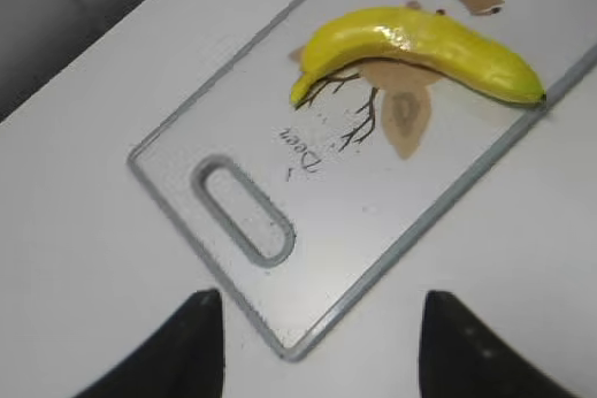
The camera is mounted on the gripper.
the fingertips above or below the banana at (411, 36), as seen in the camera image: Below.
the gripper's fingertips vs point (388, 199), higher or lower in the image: Lower.
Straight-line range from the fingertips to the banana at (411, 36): 13.3 inches.
